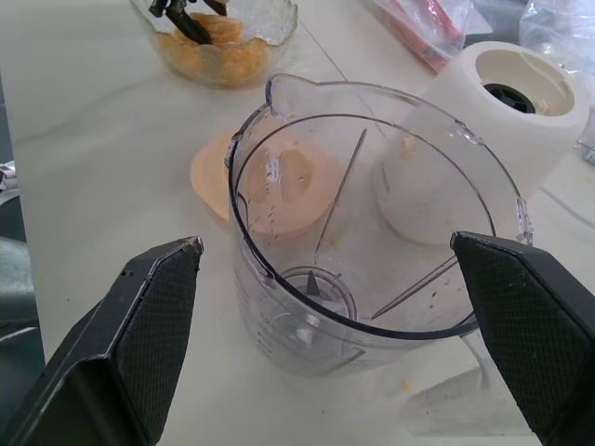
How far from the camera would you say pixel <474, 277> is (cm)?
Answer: 9.2 cm.
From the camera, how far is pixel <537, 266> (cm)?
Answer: 7.1 cm.
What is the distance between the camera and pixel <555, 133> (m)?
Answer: 0.259 m.
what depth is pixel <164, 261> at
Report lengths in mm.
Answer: 76 mm.
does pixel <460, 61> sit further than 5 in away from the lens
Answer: Yes.
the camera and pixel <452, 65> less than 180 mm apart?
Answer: No.
